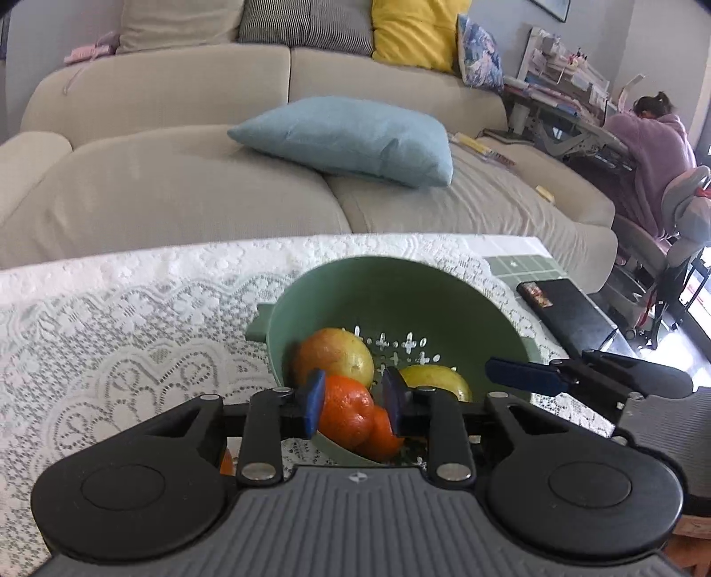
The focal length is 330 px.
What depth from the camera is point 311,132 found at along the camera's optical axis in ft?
1.903

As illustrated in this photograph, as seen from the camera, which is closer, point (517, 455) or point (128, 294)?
point (517, 455)

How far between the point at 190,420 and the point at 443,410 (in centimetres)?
7.3

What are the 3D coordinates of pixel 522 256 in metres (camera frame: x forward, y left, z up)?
(0.551, -0.302, 0.074)

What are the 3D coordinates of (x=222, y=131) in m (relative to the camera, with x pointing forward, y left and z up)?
(0.730, 0.346, 0.427)

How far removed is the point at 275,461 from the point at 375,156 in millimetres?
607

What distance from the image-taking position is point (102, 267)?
1.082 feet

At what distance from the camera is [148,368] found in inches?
9.92

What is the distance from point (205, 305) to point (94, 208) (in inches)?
13.23

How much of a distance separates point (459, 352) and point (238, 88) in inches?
40.11

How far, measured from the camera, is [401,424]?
100 mm

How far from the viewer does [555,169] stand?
99.5 cm

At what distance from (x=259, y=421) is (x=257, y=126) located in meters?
0.641

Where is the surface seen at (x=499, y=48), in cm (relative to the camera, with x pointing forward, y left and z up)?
(118.3, -70.3, 123.0)

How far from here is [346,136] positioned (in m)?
0.580

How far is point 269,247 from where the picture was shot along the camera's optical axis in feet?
1.375

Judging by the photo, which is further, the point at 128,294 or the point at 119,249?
the point at 119,249

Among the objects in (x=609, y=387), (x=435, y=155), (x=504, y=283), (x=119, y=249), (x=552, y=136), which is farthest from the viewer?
(x=552, y=136)

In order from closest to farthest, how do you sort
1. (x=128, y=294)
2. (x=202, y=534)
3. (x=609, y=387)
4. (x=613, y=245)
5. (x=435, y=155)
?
(x=202, y=534), (x=609, y=387), (x=128, y=294), (x=435, y=155), (x=613, y=245)

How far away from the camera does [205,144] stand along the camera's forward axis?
0.633m

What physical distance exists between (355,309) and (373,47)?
1.142 m

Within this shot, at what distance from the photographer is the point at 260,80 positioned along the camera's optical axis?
0.874m

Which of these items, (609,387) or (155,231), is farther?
(155,231)
